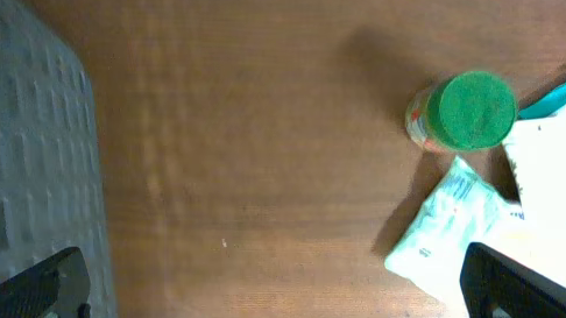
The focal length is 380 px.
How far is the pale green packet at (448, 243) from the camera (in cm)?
36.8
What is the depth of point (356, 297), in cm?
38.2
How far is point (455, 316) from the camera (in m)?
0.382
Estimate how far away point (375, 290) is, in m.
0.383
